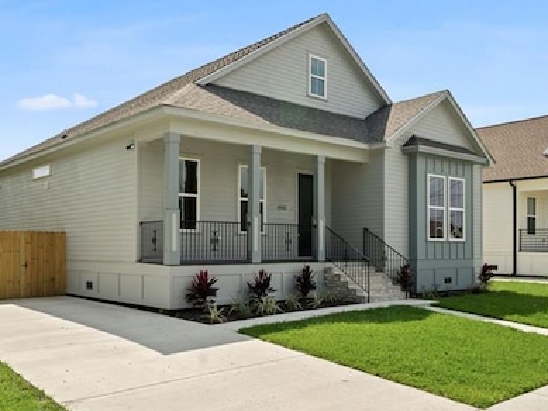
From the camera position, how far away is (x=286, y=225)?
1496 centimetres

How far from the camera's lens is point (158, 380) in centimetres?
633

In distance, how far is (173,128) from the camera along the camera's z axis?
1163 cm

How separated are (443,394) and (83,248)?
11.7m

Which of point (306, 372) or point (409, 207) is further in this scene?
point (409, 207)

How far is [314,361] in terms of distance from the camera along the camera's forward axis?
7234 millimetres

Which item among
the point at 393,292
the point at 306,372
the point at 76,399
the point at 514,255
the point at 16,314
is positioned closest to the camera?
the point at 76,399

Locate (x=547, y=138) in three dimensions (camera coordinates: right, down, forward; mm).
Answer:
(13230, -3256, 24385)

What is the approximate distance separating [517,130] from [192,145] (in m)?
19.6

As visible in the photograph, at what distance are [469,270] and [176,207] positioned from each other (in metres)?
10.2

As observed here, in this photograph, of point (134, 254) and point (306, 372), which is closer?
point (306, 372)

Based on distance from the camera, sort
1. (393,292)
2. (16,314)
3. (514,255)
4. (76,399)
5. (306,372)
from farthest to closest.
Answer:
(514,255), (393,292), (16,314), (306,372), (76,399)

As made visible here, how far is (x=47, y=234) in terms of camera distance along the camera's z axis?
51.4 ft

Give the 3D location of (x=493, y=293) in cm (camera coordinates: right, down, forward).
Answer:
(675, 270, 1535)

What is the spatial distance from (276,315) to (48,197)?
990 centimetres

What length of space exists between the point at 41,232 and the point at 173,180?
6197mm

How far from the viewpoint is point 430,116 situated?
1624cm

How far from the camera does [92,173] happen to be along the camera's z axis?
1487cm

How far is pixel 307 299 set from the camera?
42.5 ft

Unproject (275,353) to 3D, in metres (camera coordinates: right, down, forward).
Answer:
(0.03, 2.20, 7.65)

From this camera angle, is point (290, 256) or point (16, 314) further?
point (290, 256)

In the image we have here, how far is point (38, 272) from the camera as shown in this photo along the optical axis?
15.4 meters

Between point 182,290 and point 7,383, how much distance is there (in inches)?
214
